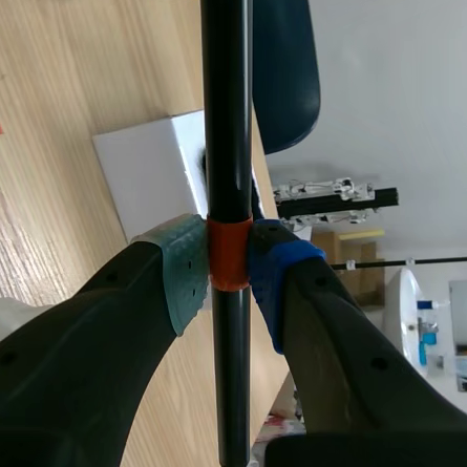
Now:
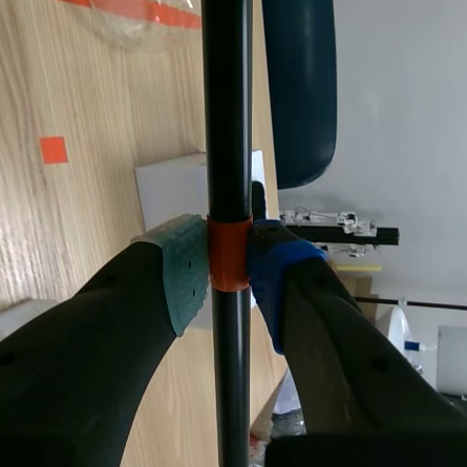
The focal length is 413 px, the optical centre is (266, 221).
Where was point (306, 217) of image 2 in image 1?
[302, 190]
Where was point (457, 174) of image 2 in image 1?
[450, 123]
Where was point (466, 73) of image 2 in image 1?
[448, 13]
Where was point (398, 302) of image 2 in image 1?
[405, 263]
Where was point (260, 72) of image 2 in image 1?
hidden
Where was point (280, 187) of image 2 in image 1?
[267, 154]
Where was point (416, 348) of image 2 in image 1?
[429, 307]
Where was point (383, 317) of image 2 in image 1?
[392, 280]
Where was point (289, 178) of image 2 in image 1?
[274, 142]
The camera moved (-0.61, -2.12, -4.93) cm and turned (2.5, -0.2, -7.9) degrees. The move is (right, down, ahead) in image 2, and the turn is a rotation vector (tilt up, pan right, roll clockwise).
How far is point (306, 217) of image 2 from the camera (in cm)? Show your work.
Match in image 1: (302, 190)
Lens distortion: small
With the camera's turn undone = (302, 190) rotated by (-2.5, 0.2, 7.9) degrees = (306, 213)
Disparity in y = 213 - 217 = -4 px, too small to triangulate
Depth ≈ 213.0 cm
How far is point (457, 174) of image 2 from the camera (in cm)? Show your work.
Match in image 1: (450, 123)
Lens distortion: small
With the camera's turn undone = (450, 123) rotated by (-2.5, 0.2, 7.9) degrees = (461, 168)
Disparity in y = 168 - 174 = -6 px, too small to triangulate
Depth ≈ 165.3 cm
